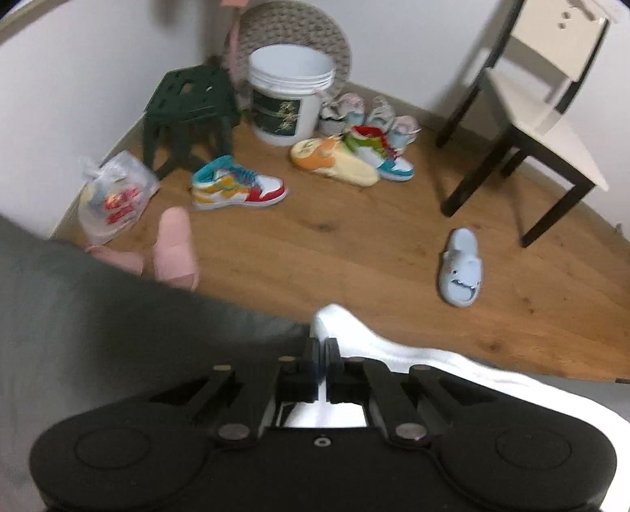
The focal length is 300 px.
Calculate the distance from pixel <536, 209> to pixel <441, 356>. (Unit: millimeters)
1331 millimetres

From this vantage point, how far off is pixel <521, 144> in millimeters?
603 millimetres

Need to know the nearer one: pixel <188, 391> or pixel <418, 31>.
pixel <188, 391>

